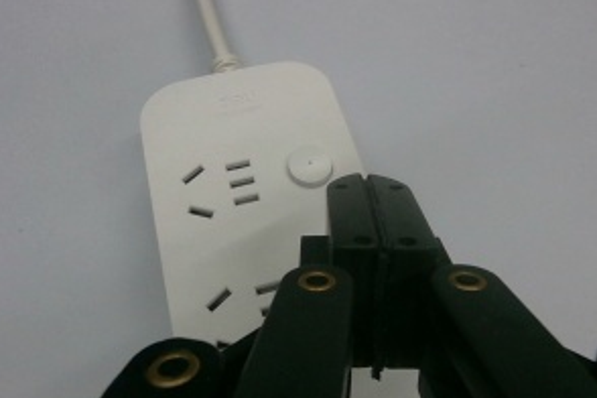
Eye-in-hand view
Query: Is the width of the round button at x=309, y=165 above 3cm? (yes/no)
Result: no
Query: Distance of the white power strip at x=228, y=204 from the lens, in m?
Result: about 0.135m
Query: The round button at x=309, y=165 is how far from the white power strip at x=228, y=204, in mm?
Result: about 28mm
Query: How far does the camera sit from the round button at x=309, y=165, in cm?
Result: about 13.9cm
